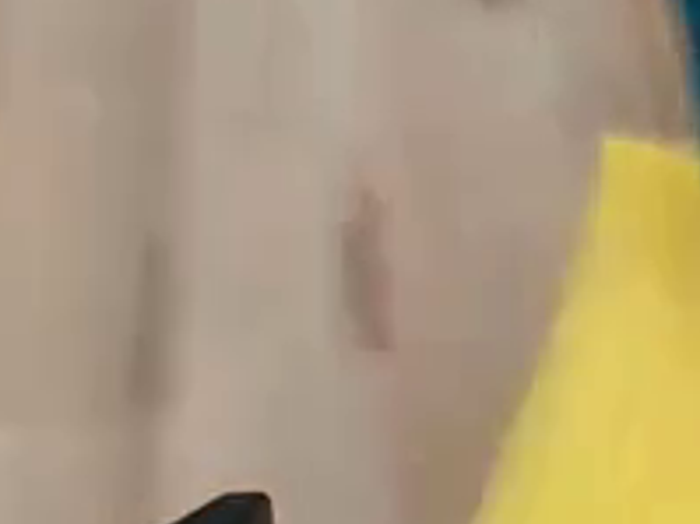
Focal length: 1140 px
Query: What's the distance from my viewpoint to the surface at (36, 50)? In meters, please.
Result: 0.294 meters from the camera.
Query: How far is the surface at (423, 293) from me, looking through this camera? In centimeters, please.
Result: About 24.5 centimeters from the camera.
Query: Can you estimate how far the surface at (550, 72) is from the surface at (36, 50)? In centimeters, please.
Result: Somewhere around 12.5 centimeters.
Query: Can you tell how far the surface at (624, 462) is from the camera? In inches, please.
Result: Its depth is about 8.4 inches.
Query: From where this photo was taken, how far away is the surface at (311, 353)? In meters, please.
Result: Estimated at 0.235 meters.
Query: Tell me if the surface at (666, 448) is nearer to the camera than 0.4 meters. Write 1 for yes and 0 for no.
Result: 1
